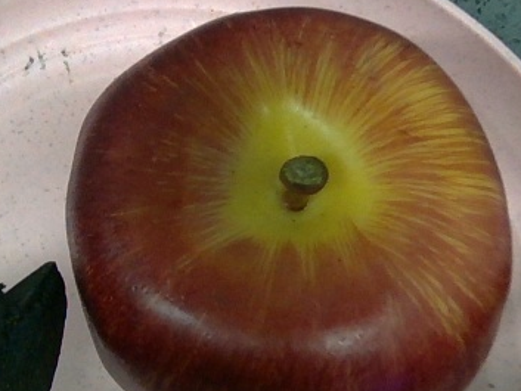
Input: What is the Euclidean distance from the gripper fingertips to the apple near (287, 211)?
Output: ~0.9 in
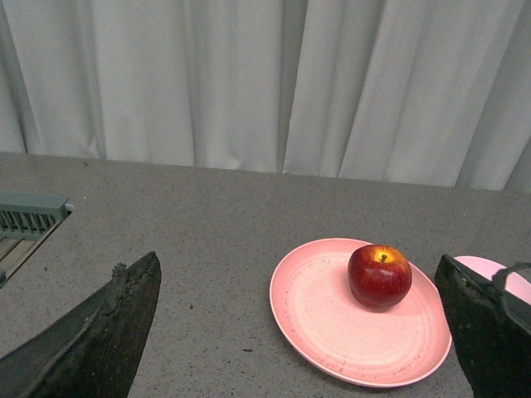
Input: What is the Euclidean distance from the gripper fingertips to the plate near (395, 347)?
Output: ~14.1 in
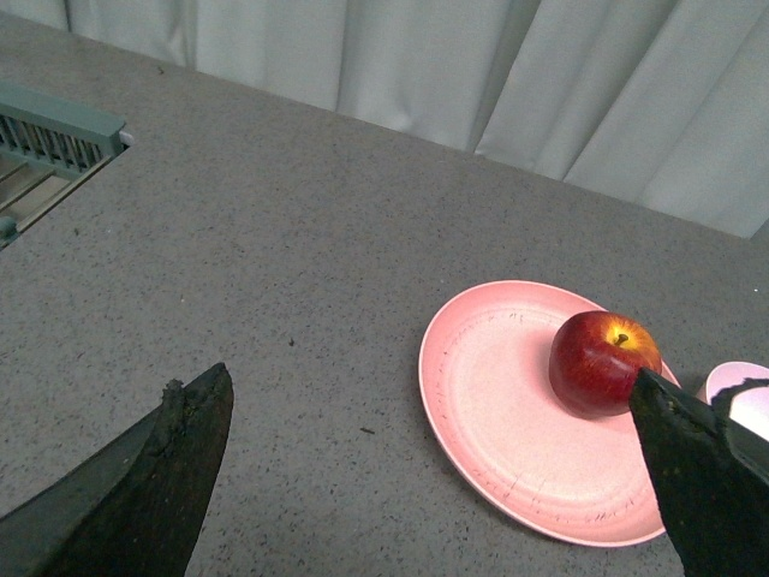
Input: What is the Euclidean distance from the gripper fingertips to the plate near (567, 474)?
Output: ~11.8 in
